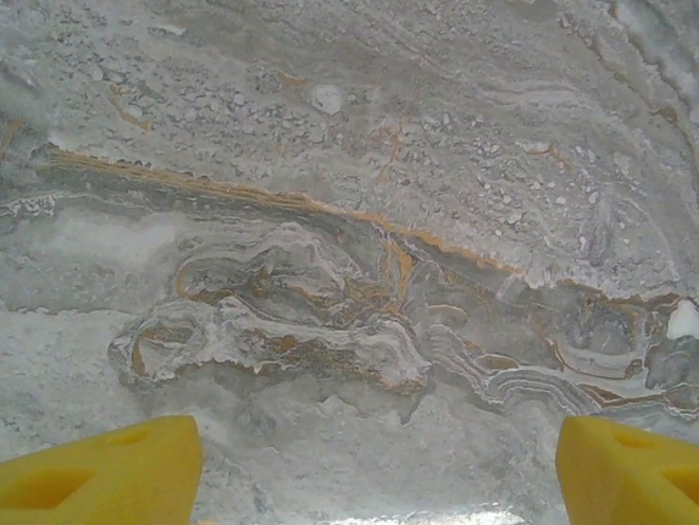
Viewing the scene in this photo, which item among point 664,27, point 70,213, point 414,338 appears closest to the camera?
point 70,213

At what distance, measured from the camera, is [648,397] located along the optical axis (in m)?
0.197

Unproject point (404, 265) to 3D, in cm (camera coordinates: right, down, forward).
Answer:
(2.0, 0.1, 17.2)

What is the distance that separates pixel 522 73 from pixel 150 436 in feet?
0.580

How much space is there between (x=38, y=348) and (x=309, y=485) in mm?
95

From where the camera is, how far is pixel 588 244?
19.0cm

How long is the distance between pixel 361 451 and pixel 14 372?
11.1 cm

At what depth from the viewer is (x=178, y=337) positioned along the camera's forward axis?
0.154 metres

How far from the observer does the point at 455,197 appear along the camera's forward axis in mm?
177

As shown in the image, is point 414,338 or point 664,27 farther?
point 664,27

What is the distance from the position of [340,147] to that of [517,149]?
70mm

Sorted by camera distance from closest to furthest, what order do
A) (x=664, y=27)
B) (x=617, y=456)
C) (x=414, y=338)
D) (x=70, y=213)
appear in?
1. (x=617, y=456)
2. (x=70, y=213)
3. (x=414, y=338)
4. (x=664, y=27)

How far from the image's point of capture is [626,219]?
0.195 meters

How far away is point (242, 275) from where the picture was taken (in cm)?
15.9

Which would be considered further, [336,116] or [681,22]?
[681,22]

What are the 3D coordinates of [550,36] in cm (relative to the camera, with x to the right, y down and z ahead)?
(8.1, -9.1, 18.7)

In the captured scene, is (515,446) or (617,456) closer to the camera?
(617,456)

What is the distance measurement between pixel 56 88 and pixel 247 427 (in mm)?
120

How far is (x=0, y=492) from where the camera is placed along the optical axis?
6.7 centimetres

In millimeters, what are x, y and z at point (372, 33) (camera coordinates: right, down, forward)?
(8, -81, 169)

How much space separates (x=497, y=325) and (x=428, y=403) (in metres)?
0.039

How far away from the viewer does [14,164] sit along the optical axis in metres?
0.144

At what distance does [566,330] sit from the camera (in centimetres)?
18.7
